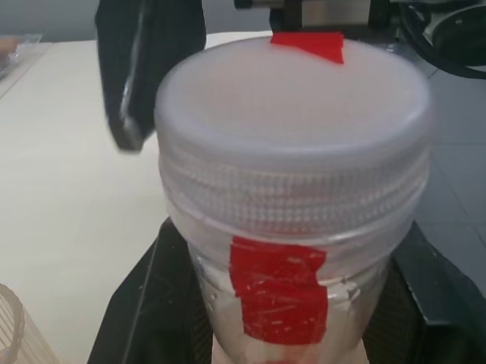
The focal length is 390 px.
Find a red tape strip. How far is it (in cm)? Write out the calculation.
Pixel: (274, 279)
Opposite edges: (236, 291), (326, 291)
Span in pixels = 326 - 236 = 90 px
True span ≈ 1.3 cm
Depth = focal length · true span / span in pixels = 390 · 1.3 / 90 = 5.6 cm
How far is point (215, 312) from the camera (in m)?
0.065
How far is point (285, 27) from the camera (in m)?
0.111
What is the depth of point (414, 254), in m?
0.064
